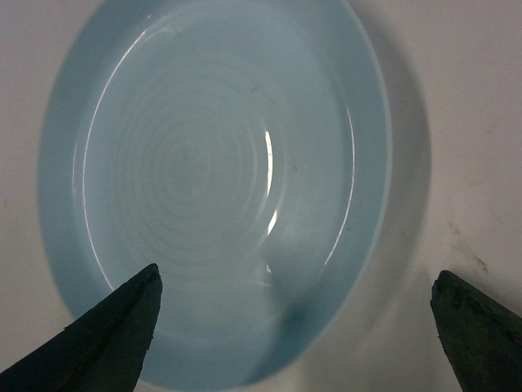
For the TCP to reach the blue tray, what translation is needed in the TCP frame?
left by 3.2cm, up by 0.3cm, forward by 5.3cm

